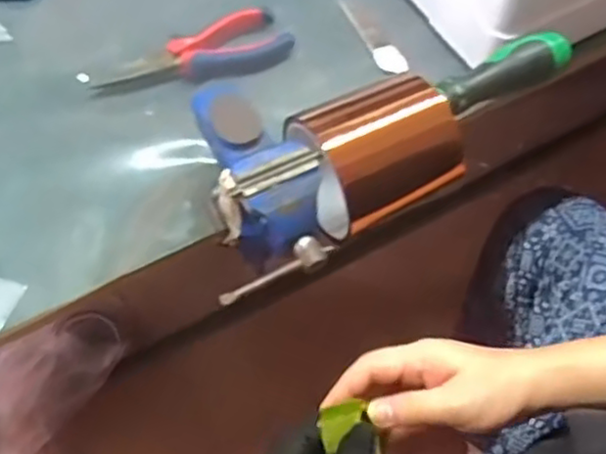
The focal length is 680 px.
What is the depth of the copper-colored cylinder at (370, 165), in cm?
45.5
